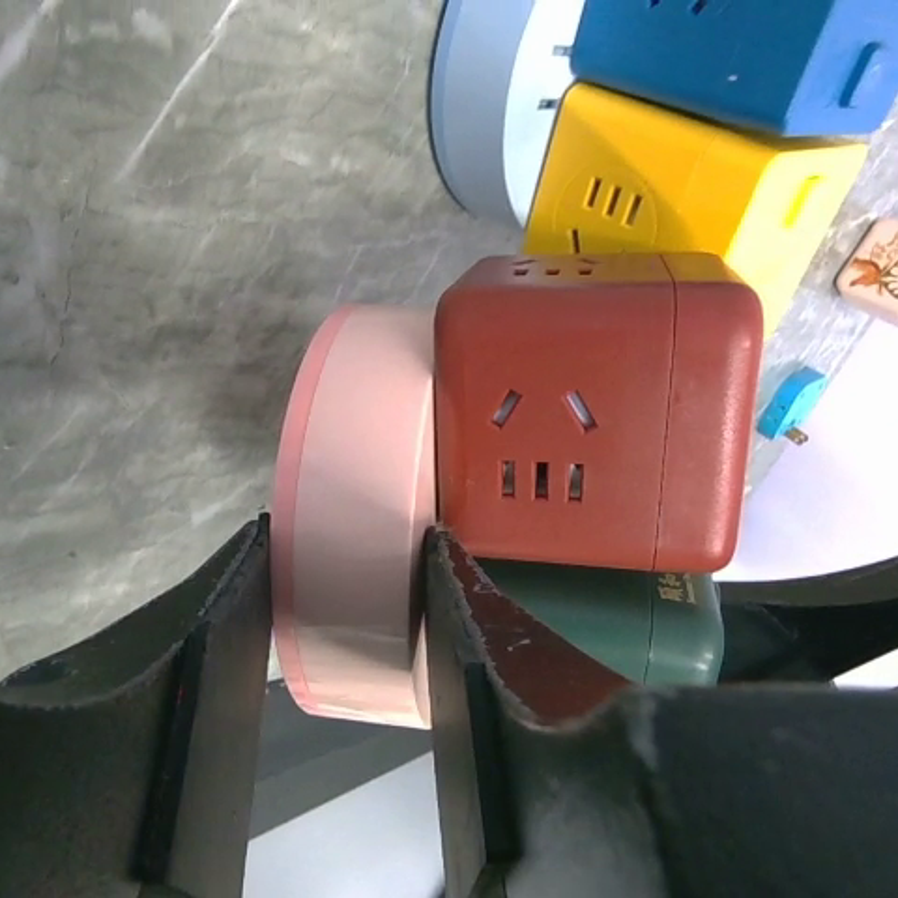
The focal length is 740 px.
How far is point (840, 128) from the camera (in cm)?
16.9
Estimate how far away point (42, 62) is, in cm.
13.7
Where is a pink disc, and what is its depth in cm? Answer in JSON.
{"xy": [354, 491], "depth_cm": 13.7}
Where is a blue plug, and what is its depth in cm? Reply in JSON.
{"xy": [803, 388], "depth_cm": 58.7}
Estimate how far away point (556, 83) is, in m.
0.19
